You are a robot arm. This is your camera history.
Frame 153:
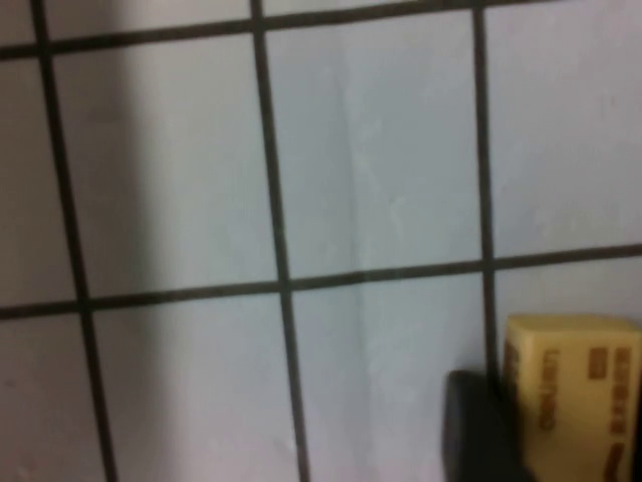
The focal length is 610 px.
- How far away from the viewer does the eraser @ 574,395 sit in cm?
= 11.3
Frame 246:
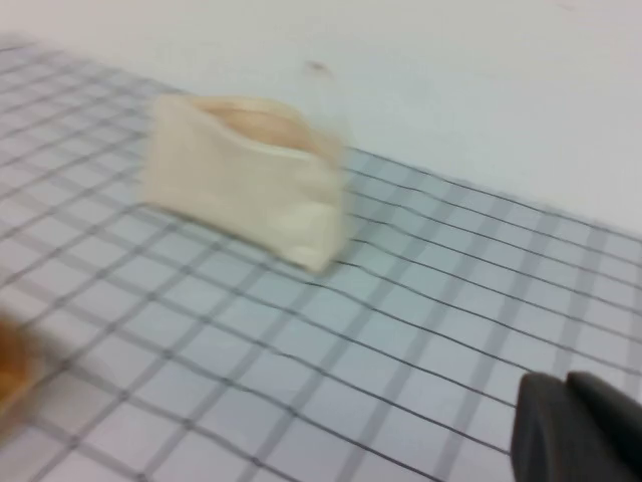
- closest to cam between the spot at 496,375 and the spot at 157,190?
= spot at 496,375
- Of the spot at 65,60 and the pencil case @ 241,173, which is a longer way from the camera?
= spot at 65,60
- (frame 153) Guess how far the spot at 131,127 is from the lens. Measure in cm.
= 12.6
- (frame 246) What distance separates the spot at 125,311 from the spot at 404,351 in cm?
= 20.4
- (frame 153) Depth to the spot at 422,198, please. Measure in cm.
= 12.7
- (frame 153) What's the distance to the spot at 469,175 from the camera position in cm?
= 12.6
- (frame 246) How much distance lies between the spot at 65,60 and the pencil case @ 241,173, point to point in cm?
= 44.5
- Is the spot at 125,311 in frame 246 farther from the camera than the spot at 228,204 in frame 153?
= yes
